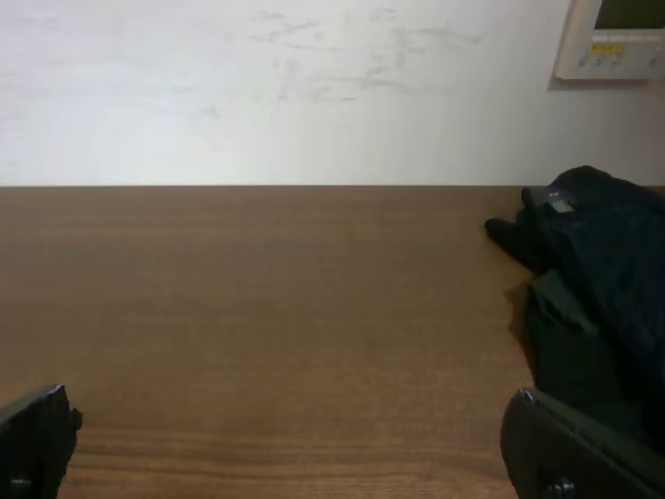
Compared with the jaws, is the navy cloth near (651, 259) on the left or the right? Right
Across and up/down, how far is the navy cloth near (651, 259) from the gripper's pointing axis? Right: 292 mm; down: 99 mm
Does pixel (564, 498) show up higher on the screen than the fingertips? No
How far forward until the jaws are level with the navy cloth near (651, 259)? 262 mm
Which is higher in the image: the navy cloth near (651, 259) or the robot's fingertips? The navy cloth near (651, 259)
